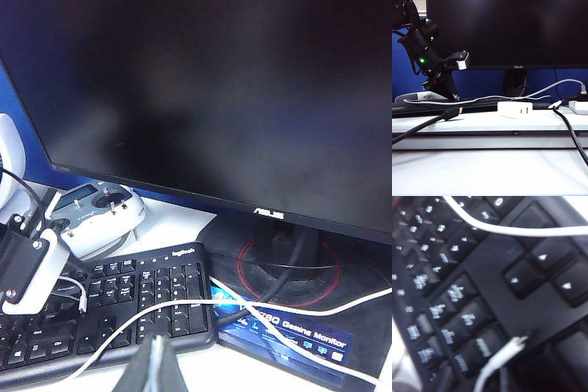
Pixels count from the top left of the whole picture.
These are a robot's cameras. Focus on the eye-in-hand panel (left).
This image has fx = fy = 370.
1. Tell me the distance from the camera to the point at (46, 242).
Approximately 34.4 cm.
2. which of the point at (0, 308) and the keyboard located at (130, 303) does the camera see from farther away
The keyboard located at (130, 303).
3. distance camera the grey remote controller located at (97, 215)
Approximately 53.3 cm.
